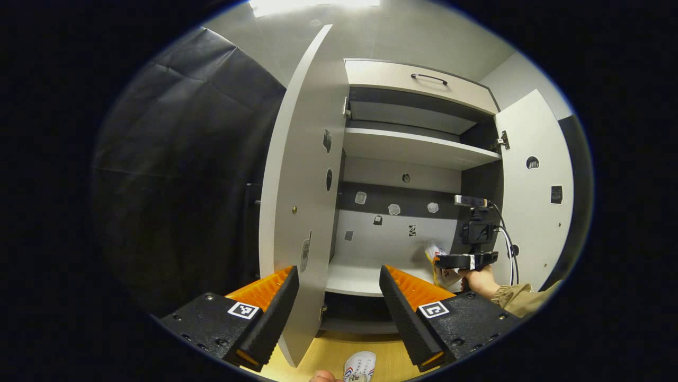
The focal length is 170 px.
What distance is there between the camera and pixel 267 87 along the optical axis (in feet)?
2.237

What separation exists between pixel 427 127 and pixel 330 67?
1.799 ft

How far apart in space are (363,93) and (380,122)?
0.236 m

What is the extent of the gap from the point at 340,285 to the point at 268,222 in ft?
1.291

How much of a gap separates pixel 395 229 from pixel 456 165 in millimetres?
372

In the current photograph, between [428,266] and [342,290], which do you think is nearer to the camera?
[342,290]

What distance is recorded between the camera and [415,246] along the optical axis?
605mm

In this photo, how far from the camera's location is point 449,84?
333 millimetres

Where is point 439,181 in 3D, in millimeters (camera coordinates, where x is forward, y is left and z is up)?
(591, -399, 59)

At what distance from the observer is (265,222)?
0.402 ft

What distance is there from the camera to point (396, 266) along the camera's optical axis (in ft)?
1.908

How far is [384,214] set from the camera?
2.060 ft

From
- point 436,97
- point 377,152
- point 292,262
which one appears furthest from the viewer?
point 377,152

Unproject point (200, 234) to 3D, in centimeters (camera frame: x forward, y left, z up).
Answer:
(46.4, 52.5, -17.2)

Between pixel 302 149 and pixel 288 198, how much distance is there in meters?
0.057

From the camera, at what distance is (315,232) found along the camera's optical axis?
0.791ft

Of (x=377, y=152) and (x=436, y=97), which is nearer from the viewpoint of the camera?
(x=436, y=97)

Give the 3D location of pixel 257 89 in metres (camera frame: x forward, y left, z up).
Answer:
(0.619, 0.409, 0.598)

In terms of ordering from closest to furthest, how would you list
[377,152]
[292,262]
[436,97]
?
[292,262] < [436,97] < [377,152]

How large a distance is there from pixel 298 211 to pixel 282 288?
89 mm

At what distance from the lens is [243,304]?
0.066 meters

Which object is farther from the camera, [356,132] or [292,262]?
[356,132]

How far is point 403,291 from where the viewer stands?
0.095 m
